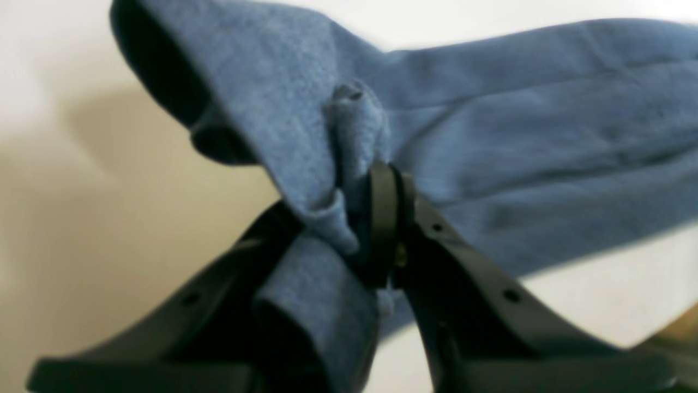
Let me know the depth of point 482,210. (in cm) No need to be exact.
About 19 centimeters.

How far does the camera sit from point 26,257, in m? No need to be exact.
It's 0.17 meters away.

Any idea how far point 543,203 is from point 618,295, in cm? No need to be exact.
It's about 10 centimeters.

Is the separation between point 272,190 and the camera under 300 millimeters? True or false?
True

